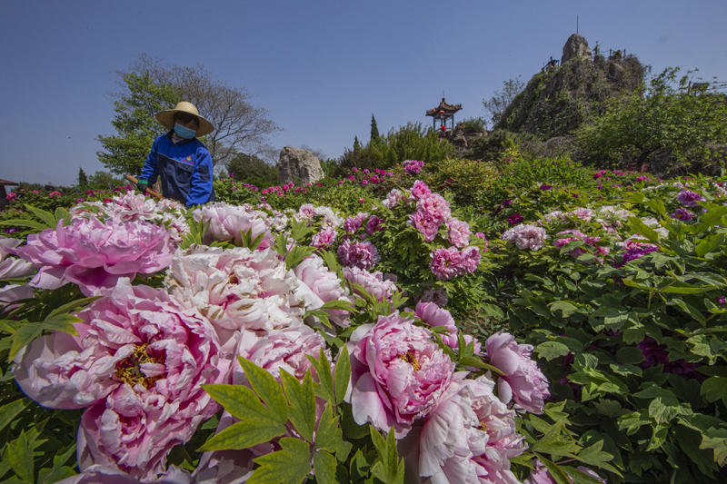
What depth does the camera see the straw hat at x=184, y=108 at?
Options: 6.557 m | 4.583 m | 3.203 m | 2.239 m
2.239 m
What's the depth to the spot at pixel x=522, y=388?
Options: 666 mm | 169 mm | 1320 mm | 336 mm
666 mm
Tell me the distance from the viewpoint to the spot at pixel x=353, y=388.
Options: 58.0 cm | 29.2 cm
58.0 cm
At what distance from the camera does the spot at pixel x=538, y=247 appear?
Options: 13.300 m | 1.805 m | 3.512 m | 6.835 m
1.805 m
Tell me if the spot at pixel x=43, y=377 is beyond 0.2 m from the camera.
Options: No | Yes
Yes
